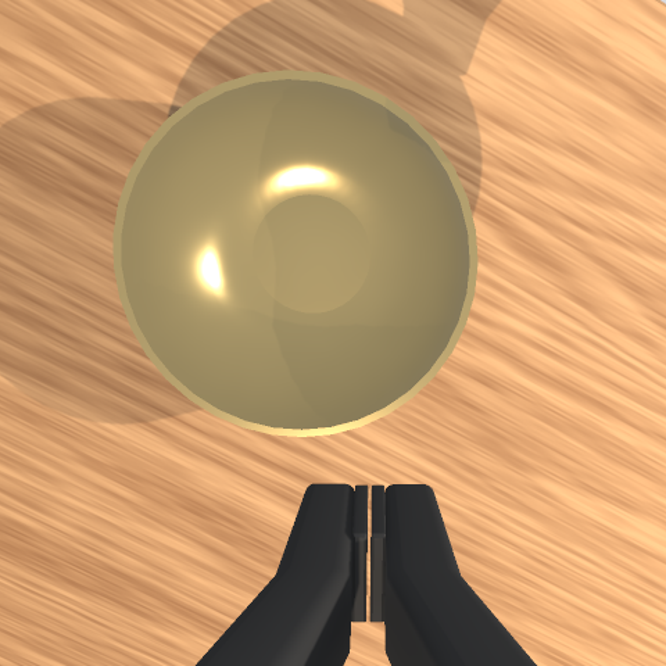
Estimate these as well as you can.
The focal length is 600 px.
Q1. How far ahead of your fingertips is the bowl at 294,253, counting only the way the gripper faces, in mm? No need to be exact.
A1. Something like 163 mm.

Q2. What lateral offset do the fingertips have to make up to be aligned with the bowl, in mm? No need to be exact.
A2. My estimate is 34 mm left.

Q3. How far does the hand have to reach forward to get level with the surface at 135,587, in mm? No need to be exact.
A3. The surface at 135,587: 157 mm.

